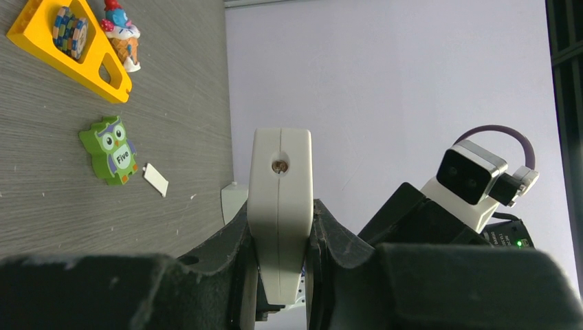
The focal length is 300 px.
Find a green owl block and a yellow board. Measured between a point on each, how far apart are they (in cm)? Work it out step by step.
Green owl block: pixel (108, 144), depth ≈ 31.6 cm
Yellow board: pixel (29, 34), depth ≈ 23.7 cm
Difference across the image ≈ 8.4 cm
Depth difference = 31.6 − 23.7 = 7.9 cm
Straight-line distance = √(difference across the image² + depth difference²) = √(8.4² + 7.9²) = 11.5 cm
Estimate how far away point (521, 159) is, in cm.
81.8
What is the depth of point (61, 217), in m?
0.272
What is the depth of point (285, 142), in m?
0.097
